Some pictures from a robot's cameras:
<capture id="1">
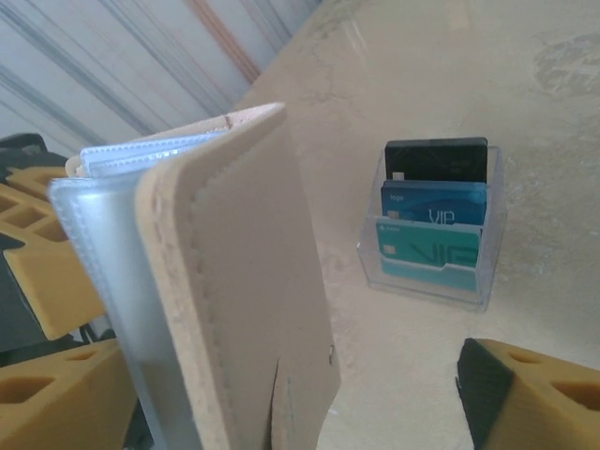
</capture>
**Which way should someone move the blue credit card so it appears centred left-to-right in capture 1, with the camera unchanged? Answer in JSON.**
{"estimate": "left"}

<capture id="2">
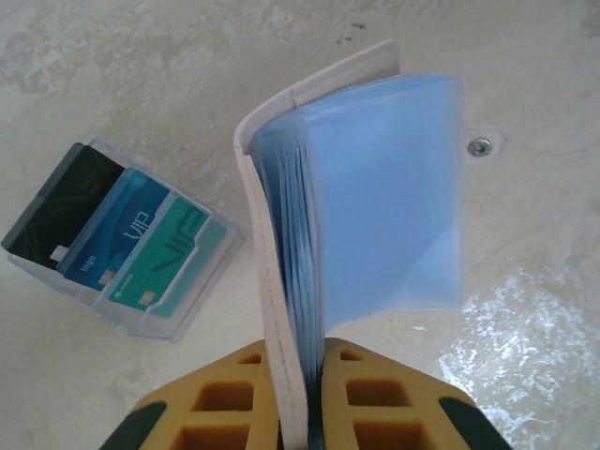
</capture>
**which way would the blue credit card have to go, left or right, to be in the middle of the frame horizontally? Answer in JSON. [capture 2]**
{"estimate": "right"}

